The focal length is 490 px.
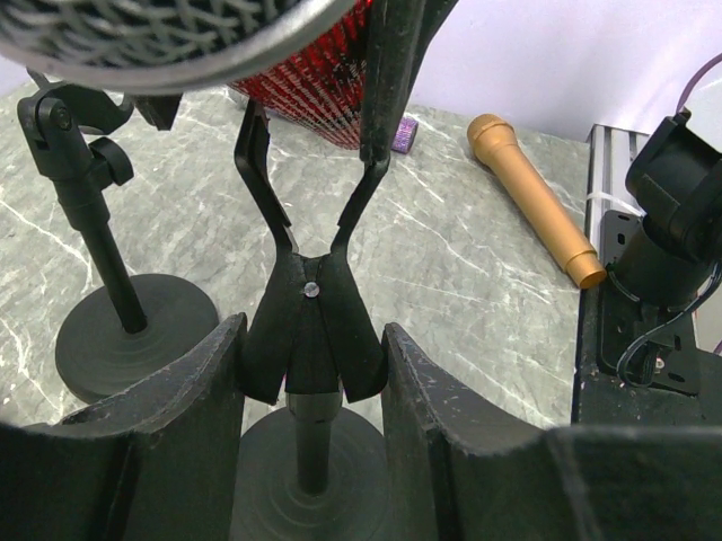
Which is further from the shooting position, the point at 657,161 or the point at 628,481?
the point at 657,161

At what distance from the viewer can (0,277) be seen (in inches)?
15.26

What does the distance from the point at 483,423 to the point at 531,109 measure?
64.6 centimetres

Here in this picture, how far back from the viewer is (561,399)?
1.154ft

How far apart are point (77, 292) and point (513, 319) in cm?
35.6

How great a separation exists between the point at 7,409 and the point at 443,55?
0.593 metres

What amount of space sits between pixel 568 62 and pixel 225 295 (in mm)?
493

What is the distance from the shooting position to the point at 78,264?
40.5 centimetres

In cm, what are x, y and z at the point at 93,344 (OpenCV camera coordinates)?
(-18.8, 5.2, 33.1)

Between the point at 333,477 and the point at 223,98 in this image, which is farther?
the point at 223,98

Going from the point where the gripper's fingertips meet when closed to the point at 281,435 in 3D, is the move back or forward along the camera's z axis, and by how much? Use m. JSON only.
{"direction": "forward", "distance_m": 0.151}

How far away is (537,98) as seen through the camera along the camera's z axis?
0.633 meters

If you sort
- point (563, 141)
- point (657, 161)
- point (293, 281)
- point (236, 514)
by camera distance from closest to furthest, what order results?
point (293, 281)
point (236, 514)
point (657, 161)
point (563, 141)

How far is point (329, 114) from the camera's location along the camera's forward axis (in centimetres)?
10.6

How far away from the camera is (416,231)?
1.532 ft

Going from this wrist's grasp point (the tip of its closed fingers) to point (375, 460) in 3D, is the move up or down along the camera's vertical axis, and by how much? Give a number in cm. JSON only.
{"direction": "down", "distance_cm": 9.7}

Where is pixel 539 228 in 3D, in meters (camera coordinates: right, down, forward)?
(0.166, -0.039, 0.460)

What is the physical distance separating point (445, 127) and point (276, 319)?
21.10 inches

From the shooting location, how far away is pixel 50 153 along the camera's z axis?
232 millimetres

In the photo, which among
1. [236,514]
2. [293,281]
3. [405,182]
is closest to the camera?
[293,281]

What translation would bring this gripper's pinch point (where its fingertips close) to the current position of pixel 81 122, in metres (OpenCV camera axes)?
(-0.137, -0.098, 0.105)

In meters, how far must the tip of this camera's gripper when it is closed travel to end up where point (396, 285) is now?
0.270

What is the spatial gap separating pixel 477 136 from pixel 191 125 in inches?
13.02

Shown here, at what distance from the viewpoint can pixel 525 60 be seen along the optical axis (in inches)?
23.82

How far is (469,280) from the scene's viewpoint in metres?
0.428

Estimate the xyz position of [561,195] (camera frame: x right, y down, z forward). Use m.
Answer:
(0.212, -0.080, 0.525)

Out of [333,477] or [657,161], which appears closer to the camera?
[333,477]
